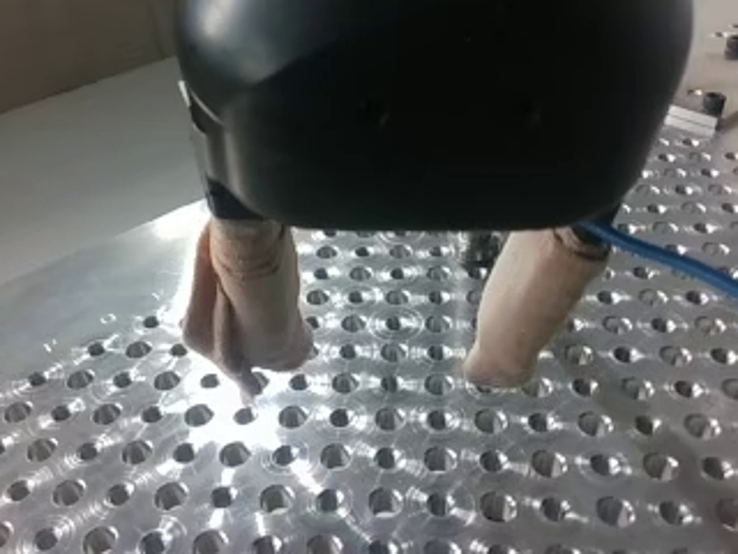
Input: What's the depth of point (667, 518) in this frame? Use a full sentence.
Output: The camera is separated from point (667, 518) by 17.1 centimeters.
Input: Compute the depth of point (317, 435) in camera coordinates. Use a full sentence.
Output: From the viewpoint of this photo, point (317, 435) is 19.8 centimeters away.
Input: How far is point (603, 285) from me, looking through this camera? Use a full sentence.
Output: The camera is separated from point (603, 285) by 24.5 centimeters.
